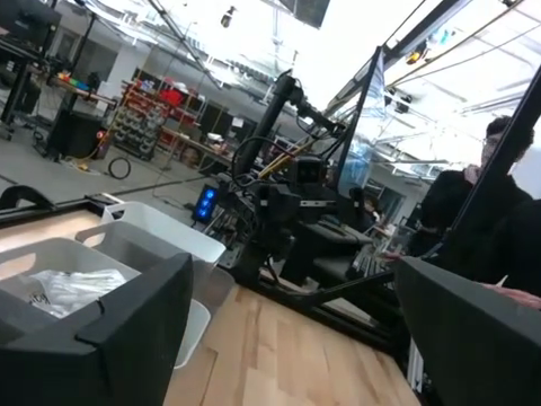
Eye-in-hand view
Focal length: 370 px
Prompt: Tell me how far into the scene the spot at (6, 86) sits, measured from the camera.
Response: 312.1 centimetres

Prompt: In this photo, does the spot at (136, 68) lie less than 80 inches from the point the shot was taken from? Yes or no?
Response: no

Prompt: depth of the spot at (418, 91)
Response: 360.7 centimetres

